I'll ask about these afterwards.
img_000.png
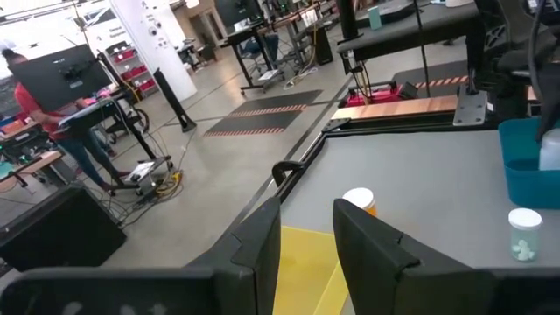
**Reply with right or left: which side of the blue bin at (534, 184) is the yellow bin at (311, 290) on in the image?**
Left.

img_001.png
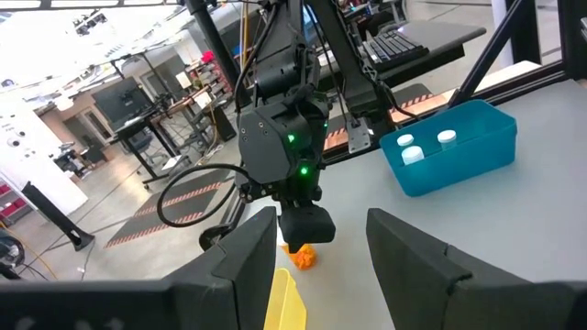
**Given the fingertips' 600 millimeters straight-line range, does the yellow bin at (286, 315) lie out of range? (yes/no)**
No.

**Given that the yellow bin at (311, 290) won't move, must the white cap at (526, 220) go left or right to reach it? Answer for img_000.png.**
Left.

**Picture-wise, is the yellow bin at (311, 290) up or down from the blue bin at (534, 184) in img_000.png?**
Down.

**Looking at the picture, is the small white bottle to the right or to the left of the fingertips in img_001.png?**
Right.

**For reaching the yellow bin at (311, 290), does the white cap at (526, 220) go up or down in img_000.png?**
Down.

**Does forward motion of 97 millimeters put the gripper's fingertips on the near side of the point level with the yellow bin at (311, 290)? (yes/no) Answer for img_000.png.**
Yes.

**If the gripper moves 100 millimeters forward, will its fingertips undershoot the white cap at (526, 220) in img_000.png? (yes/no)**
Yes.

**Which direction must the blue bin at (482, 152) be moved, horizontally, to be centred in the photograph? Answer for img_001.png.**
Left.

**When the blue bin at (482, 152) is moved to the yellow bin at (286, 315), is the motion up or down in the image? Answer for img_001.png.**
Down.

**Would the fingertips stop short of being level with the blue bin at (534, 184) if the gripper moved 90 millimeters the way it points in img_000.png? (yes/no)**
Yes.

